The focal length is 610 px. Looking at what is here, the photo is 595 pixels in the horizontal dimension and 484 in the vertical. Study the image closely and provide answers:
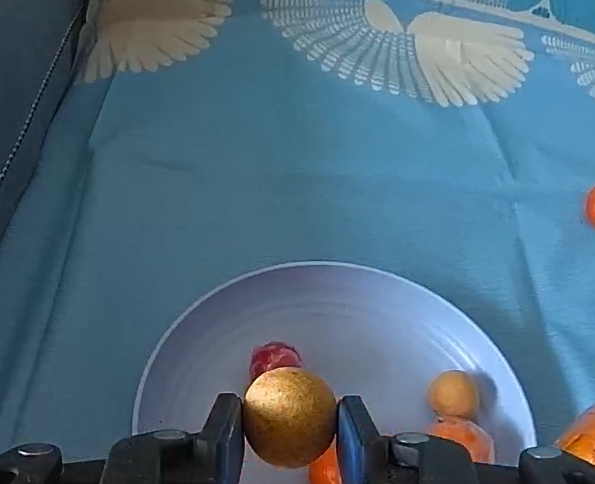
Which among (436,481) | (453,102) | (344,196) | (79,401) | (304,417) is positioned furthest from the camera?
(453,102)

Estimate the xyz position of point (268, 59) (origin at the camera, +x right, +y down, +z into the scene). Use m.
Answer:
(-0.025, -0.157, 0.512)

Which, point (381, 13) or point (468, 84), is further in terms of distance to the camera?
point (381, 13)

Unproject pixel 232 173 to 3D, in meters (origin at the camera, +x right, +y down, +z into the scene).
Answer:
(-0.044, -0.047, 0.414)

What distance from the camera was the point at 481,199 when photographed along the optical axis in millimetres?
434

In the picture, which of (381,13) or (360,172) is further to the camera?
(381,13)

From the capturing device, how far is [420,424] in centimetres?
30.2

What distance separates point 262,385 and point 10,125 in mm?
296

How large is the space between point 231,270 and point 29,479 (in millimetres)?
277

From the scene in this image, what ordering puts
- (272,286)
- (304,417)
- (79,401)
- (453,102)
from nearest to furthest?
1. (304,417)
2. (79,401)
3. (272,286)
4. (453,102)

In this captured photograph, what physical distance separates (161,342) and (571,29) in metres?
0.56

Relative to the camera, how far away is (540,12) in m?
0.59

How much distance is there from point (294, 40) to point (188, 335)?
328mm

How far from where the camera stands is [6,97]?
0.35m

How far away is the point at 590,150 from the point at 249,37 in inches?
12.58

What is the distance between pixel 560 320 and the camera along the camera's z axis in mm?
371

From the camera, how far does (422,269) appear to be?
0.39m

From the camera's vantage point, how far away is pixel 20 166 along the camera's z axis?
37.5 centimetres

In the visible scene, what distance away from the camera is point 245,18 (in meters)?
0.54

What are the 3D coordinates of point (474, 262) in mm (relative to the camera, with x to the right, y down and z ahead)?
(117, 13, 393)

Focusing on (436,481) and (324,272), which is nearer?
(436,481)

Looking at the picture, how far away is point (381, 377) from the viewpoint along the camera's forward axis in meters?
0.32

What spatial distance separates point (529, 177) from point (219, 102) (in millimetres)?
250
